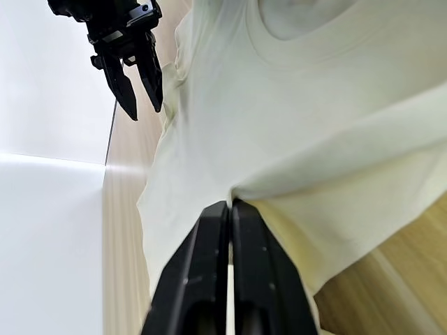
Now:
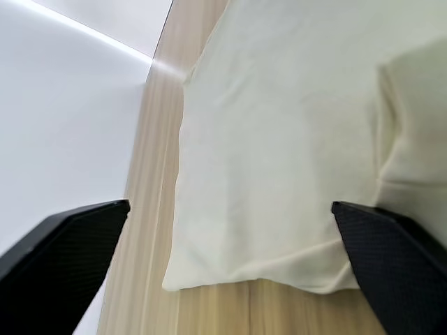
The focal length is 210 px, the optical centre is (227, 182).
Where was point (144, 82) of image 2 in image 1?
[101, 187]
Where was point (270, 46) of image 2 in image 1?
[183, 187]
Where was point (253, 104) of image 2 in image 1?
[183, 223]
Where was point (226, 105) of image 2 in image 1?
[169, 221]
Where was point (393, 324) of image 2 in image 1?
on the gripper
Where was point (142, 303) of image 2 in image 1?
out of view
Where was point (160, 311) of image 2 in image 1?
out of view
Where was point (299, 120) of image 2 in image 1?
hidden
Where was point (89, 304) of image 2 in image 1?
out of view
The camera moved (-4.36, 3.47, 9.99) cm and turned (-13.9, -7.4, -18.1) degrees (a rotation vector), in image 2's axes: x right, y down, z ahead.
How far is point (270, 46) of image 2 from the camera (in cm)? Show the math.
Same point in image 1: (183, 187)
Lens distortion: small
With the camera's turn undone = (183, 187) rotated by (13.9, 7.4, 18.1) degrees = (218, 126)
Shift in y = 126 − 46 = 80 px
Pixels from centre = 126 − 182 = -56 px
Depth = (focal length × move down − pixels from centre × move ahead) / shift = (210 × 3.47 − (-56) × 9.99) / 80 = (728.7 − (-559.44)) / 80 = 1288.14 / 80 = 16.1 cm
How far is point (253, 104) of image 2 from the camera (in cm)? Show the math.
Same point in image 1: (183, 223)
Lens distortion: small
With the camera's turn undone = (183, 223) rotated by (13.9, 7.4, 18.1) degrees = (208, 161)
Shift in y = 161 − 104 = 57 px
Pixels from centre = 161 − 182 = -21 px
Depth = (focal length × move down − pixels from centre × move ahead) / shift = (210 × 3.47 − (-21) × 9.99) / 57 = (728.7 − (-209.79)) / 57 = 938.49 / 57 = 16.5 cm
